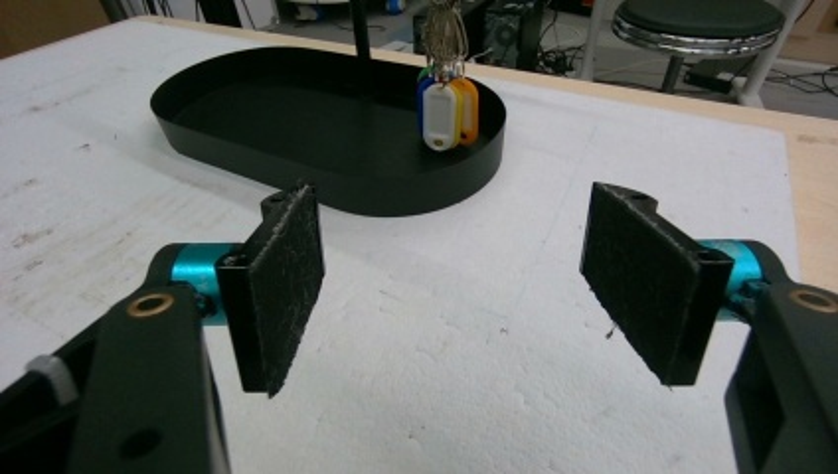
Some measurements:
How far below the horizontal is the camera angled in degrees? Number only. 43
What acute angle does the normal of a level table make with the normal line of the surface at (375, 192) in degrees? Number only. 88
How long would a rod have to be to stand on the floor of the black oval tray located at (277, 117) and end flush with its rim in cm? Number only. 3
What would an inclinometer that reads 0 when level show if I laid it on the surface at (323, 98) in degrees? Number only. 2
